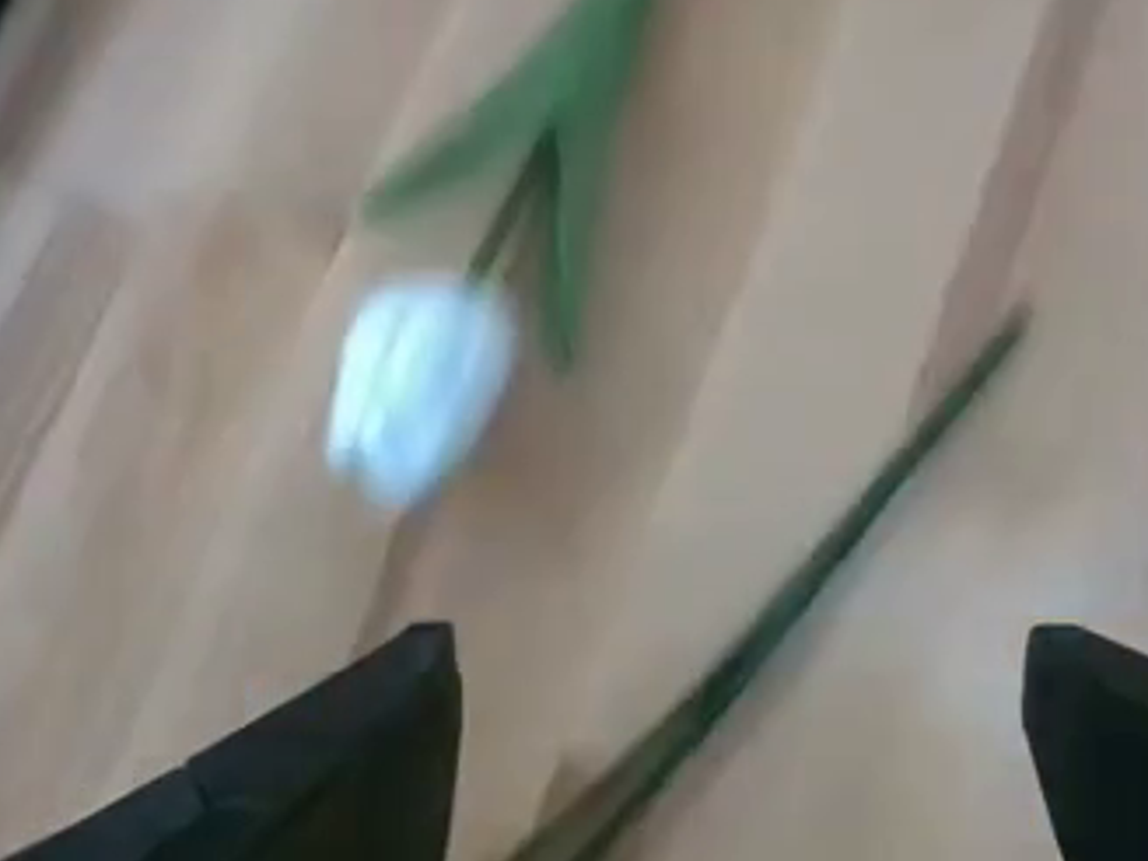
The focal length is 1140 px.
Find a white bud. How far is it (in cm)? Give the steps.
Position in the image: (432, 344)
Edges: (363, 487), (466, 281)
Size in the image = √((466 − 363)² + (487 − 281)²) = 230 px
Actual size ≈ 4.7 cm
Distance from the camera = focal length × actual size / size in the image = 1140 × 4.7 / 230 = 23.3 cm
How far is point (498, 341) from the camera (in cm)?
23.1
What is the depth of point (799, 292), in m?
0.252
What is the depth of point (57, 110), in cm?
25.9
